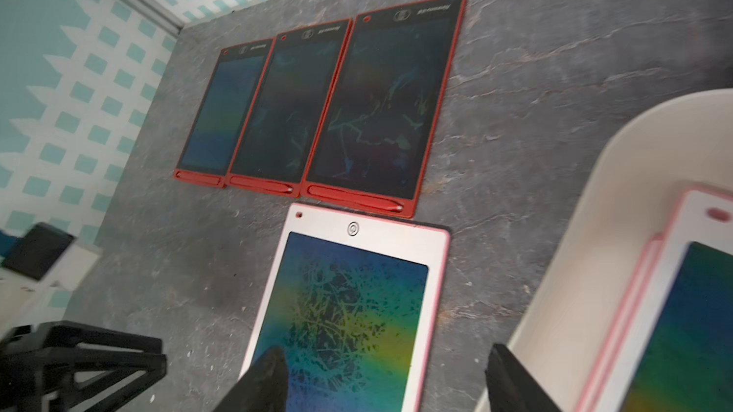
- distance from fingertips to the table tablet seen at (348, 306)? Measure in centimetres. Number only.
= 21.1
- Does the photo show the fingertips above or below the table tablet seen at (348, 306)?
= below
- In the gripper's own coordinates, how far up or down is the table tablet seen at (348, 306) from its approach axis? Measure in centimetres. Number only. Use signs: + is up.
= -13.5
